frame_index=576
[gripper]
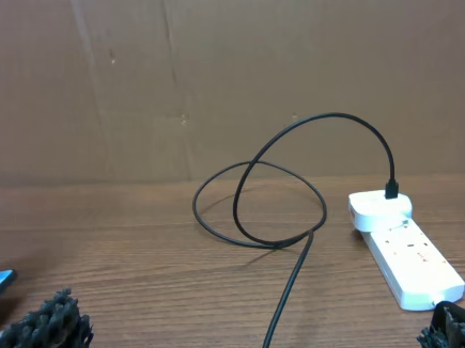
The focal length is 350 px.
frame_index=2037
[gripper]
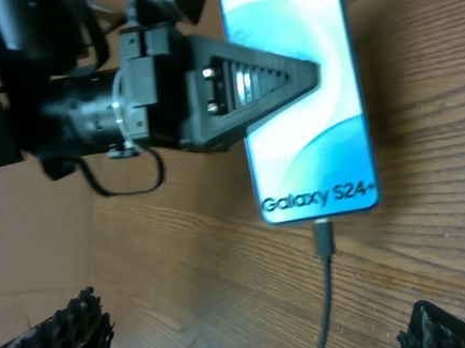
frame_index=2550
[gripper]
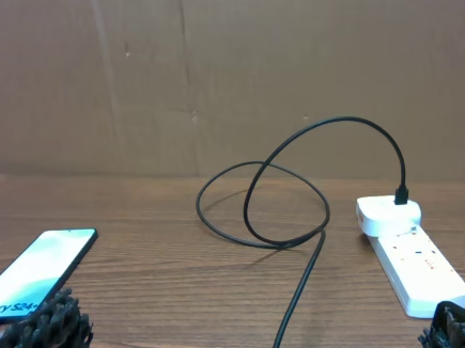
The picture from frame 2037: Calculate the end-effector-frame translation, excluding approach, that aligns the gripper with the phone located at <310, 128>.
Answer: Right: 27mm, up: 19mm
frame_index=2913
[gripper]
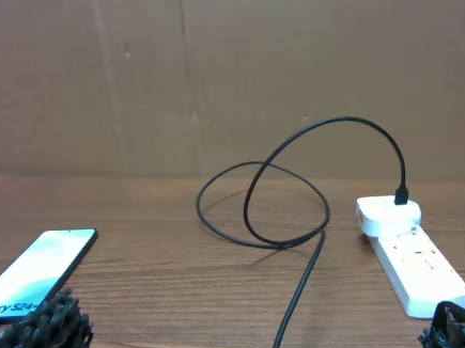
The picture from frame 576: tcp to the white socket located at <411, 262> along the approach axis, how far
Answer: Roughly 212mm
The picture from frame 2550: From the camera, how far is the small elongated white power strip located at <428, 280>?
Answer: Roughly 339mm
